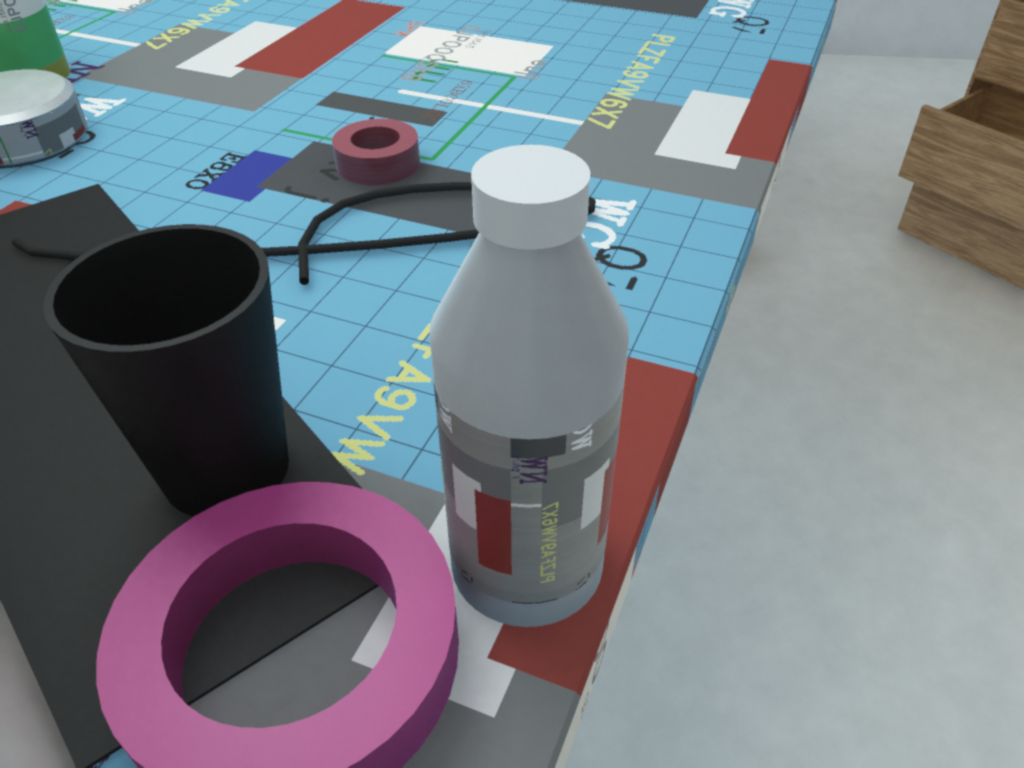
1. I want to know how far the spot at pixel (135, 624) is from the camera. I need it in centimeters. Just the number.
27.3
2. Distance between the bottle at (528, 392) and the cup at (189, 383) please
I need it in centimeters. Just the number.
12.4
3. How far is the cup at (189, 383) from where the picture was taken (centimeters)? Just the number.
27.7
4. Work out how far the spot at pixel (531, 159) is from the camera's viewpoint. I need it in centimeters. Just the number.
21.5
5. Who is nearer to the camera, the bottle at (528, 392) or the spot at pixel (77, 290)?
bottle at (528, 392)
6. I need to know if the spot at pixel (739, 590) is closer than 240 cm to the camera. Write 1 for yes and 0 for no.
1
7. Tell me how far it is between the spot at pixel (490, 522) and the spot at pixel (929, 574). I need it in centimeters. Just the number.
115.6
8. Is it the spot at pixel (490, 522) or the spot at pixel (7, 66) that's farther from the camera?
spot at pixel (7, 66)
